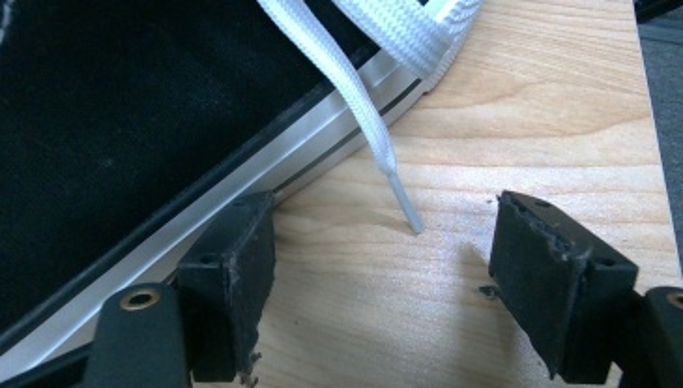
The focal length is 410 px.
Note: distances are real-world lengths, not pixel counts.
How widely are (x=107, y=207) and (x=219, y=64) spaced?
0.036m

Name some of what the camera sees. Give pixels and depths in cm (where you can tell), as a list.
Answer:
- table (547, 92): 14.1 cm
- white lace (369, 111)
- black canvas sneaker (88, 120): 7.2 cm

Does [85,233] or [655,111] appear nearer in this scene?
[85,233]

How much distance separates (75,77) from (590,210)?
13.0 centimetres

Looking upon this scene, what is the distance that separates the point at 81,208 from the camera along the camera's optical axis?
0.077m

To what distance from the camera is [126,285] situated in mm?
88

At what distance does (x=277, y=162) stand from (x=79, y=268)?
0.048 m

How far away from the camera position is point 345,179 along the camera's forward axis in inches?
4.92

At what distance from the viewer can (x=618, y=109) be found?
13.7 cm

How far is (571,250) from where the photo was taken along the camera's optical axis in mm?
67

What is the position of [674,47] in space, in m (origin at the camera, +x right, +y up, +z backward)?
(0.832, 0.365, -1.016)

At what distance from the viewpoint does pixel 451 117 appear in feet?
0.447

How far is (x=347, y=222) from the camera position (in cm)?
11.8

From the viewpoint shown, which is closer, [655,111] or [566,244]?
[566,244]

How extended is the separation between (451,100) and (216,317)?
108 mm

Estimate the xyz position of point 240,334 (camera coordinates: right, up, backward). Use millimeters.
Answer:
(-17, -24, -69)

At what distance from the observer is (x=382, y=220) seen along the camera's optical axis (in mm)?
118

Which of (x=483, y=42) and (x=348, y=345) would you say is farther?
(x=483, y=42)
